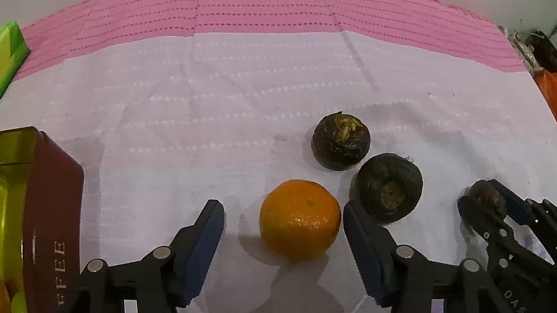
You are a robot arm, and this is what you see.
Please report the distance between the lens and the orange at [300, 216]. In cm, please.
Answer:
Around 10.2cm.
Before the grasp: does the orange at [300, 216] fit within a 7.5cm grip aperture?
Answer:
Yes.
